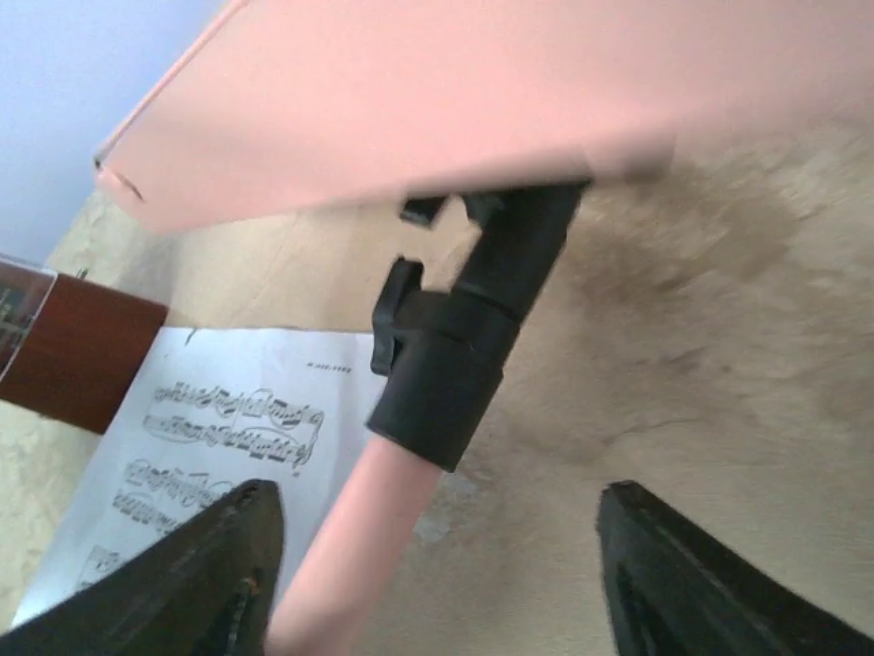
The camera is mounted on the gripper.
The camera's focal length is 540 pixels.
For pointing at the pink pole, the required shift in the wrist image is down.
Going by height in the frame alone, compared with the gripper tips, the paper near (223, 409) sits higher.
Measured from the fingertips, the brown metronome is 31.3 cm away.
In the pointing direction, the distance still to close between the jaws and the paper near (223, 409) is 16.1 cm.
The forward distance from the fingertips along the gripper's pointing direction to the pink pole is 1.3 cm.
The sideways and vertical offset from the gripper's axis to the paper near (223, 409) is 11.6 cm to the left and 9.2 cm down.
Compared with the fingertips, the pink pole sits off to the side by 2.6 cm to the left.
